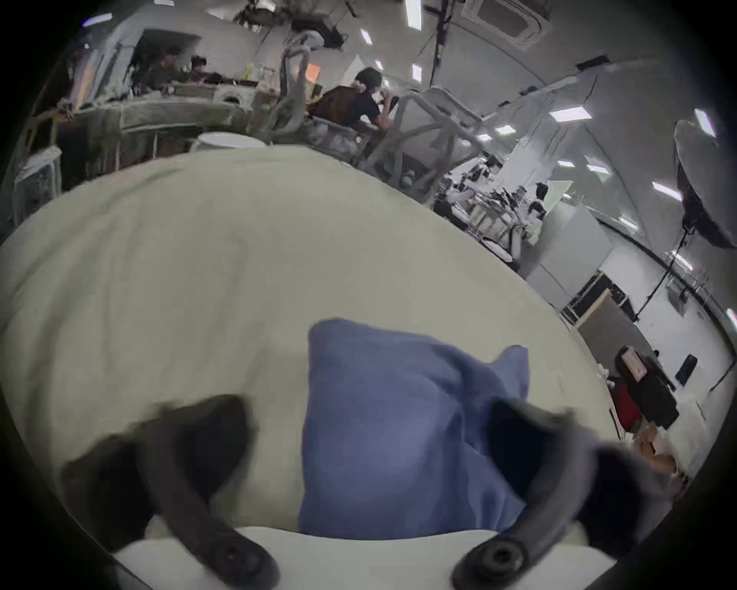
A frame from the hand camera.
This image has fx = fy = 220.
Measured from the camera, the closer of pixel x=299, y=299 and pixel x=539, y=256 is pixel x=299, y=299.
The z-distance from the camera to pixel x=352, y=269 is 25.4 centimeters.
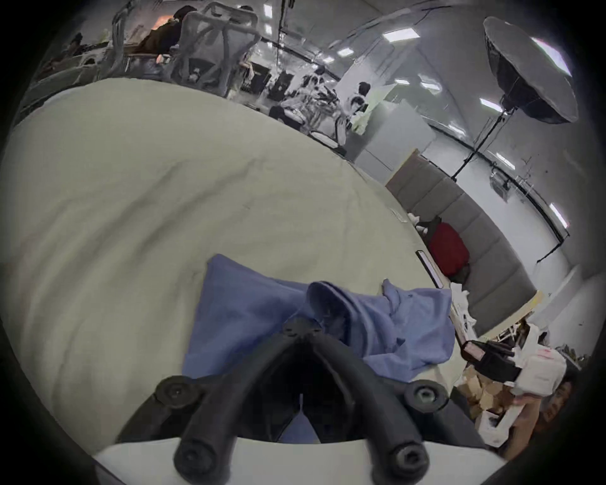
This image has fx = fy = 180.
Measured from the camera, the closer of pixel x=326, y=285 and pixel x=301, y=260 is pixel x=326, y=285.
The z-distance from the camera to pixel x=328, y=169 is 56.0 centimeters.
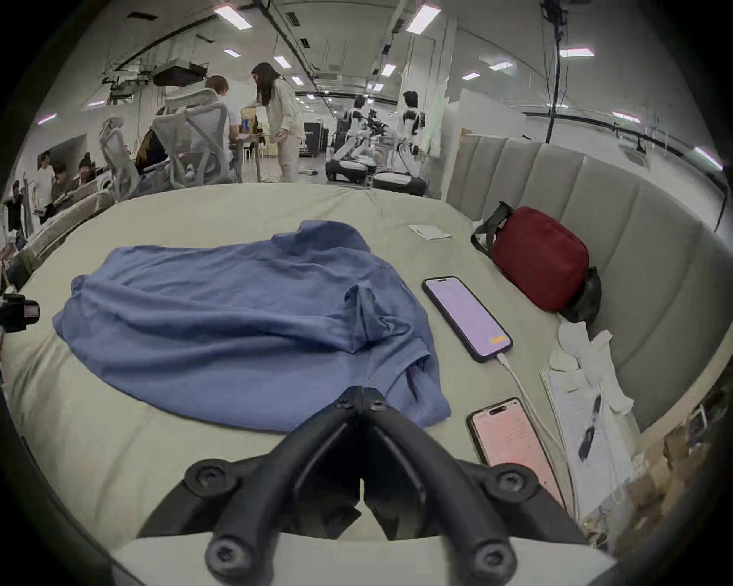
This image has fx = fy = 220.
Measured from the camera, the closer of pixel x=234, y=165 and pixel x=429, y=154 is pixel x=234, y=165.
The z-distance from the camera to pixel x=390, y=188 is 257.0 centimeters.
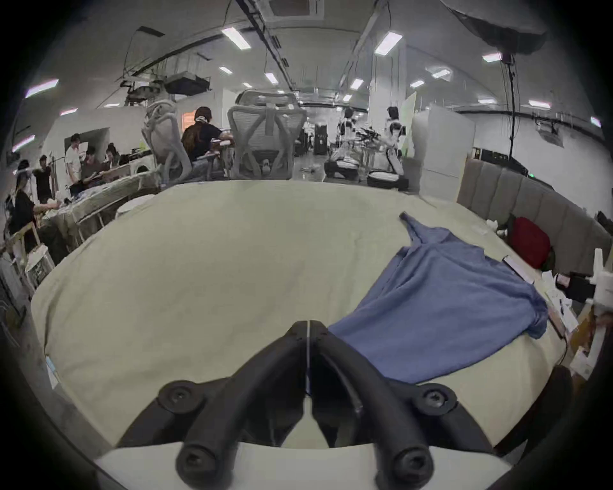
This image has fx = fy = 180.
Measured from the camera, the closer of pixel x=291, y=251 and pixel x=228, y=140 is pixel x=291, y=251.
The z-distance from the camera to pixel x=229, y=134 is 109.1 centimeters.
